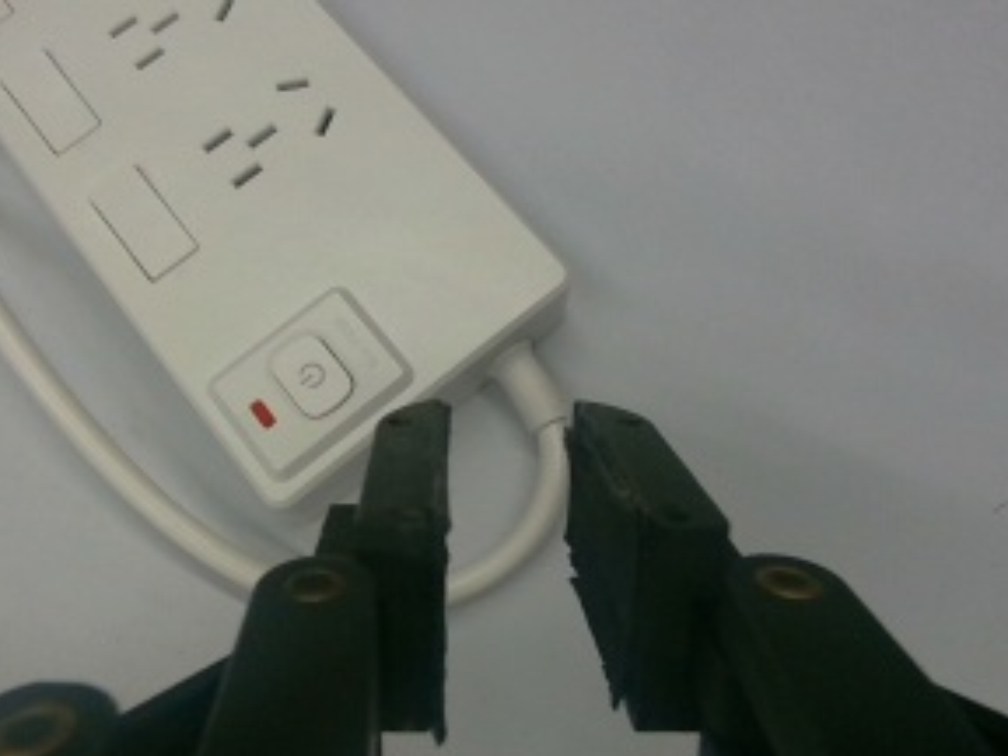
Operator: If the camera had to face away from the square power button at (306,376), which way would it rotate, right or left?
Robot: right
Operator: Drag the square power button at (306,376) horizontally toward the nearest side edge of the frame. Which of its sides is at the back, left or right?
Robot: right
